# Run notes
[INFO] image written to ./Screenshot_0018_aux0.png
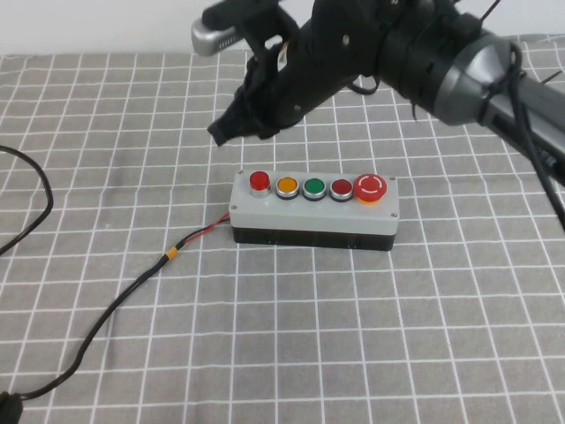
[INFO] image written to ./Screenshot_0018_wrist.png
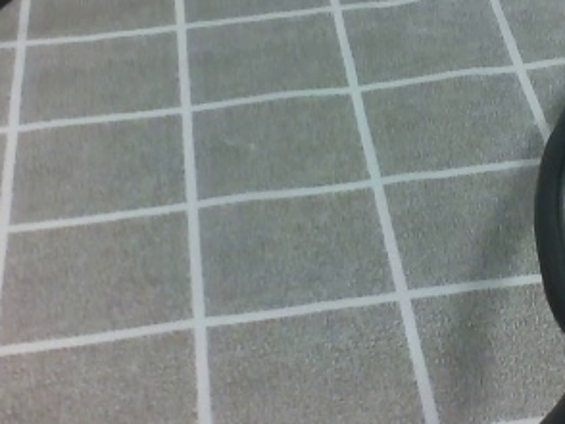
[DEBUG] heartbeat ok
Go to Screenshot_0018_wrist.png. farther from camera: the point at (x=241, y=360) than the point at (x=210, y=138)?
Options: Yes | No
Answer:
No
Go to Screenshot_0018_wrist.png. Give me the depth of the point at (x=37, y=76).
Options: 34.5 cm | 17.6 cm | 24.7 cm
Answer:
34.5 cm
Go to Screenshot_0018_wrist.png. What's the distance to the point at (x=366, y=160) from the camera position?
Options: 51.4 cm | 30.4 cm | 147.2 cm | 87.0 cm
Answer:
30.4 cm
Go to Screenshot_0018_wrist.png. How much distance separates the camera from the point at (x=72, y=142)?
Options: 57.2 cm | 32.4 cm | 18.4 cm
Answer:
32.4 cm
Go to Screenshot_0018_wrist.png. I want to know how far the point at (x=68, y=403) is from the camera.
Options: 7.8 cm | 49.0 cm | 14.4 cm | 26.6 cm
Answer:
26.6 cm
